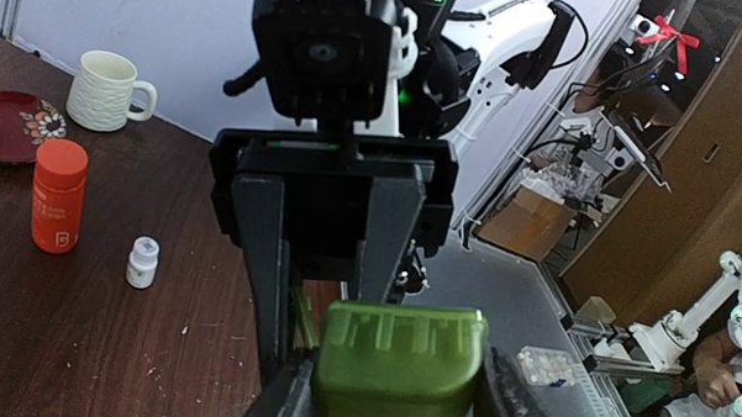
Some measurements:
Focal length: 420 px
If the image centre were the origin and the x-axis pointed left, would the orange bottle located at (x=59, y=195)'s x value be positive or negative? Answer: Positive.
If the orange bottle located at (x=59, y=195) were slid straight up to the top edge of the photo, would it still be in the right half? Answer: No.
